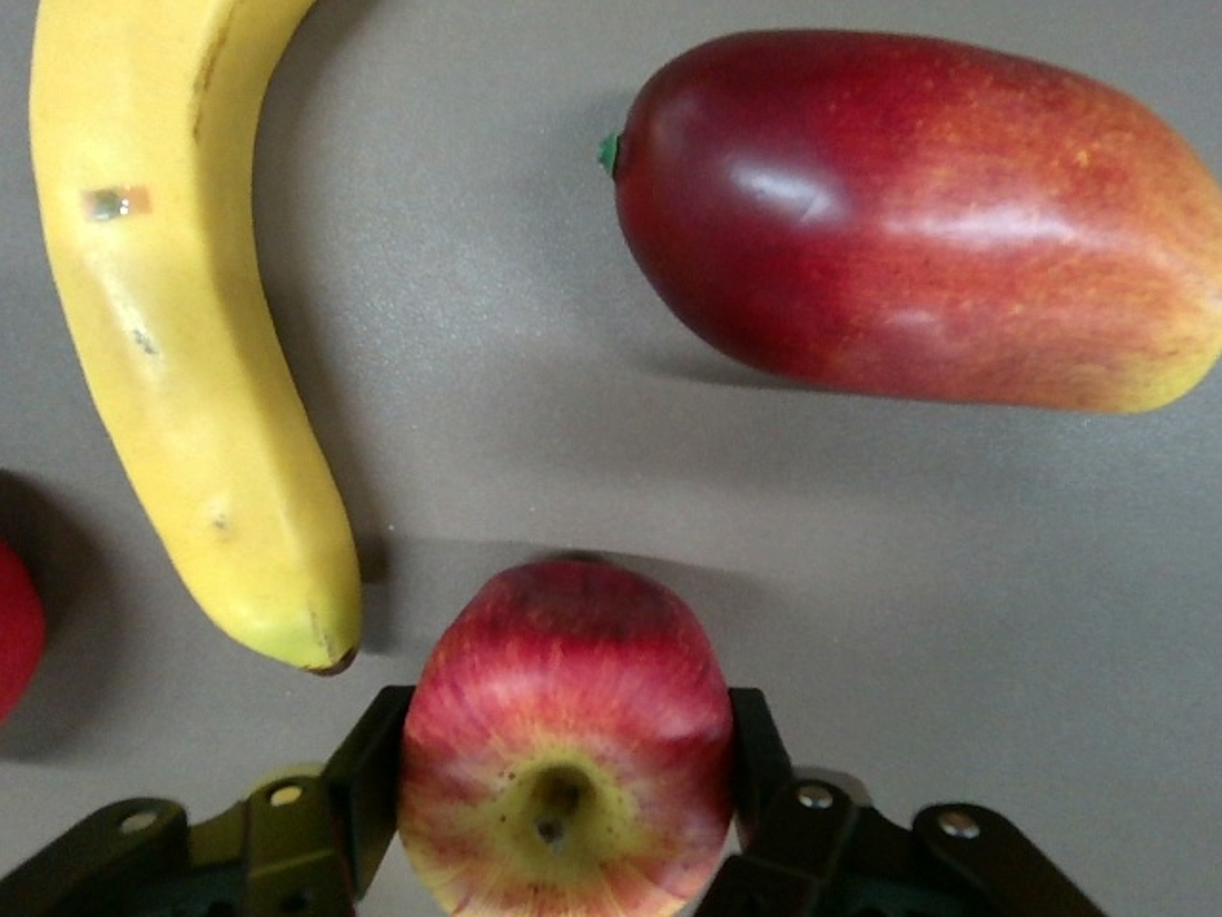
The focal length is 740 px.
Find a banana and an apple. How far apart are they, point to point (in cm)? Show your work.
Banana: pixel (146, 86), depth ≈ 13.8 cm
Apple: pixel (569, 725), depth ≈ 12.6 cm
Offset across the image ≈ 14.1 cm
Depth offset = 13.8 − 12.6 = 1.2 cm
Straight-line distance = √(offset across the image² + depth offset²) = √(14.1² + 1.2²) = 14.2 cm
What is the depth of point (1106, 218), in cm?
12.0
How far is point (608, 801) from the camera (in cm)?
12.9
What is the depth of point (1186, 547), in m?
0.181
